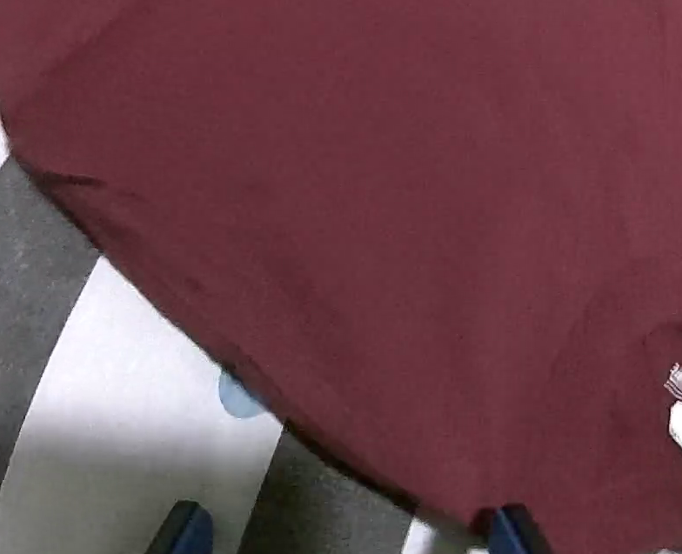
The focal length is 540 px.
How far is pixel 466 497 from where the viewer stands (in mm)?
119

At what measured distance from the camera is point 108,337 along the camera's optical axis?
118 mm

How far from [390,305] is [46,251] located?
0.087m

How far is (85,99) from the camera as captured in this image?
12.7cm

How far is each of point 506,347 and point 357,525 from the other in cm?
5.9

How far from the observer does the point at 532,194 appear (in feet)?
0.477

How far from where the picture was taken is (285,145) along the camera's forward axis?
0.133 metres

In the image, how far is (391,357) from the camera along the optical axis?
12.3 cm

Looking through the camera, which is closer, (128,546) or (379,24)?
(128,546)

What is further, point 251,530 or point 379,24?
point 379,24

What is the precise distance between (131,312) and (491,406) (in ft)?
0.297

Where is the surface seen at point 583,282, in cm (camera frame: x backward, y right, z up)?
(-14.3, 6.9, 0.0)

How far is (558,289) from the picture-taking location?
13.9cm

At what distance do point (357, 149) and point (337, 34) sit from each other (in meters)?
0.041

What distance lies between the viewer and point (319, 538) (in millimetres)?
119

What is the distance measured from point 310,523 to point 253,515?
1.4 centimetres

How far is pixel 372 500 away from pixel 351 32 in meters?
0.132

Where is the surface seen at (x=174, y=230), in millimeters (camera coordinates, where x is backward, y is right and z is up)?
(-123, -39, 12)

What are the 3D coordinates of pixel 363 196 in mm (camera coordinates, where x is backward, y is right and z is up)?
(-133, 5, 20)

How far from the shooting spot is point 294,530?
0.386ft
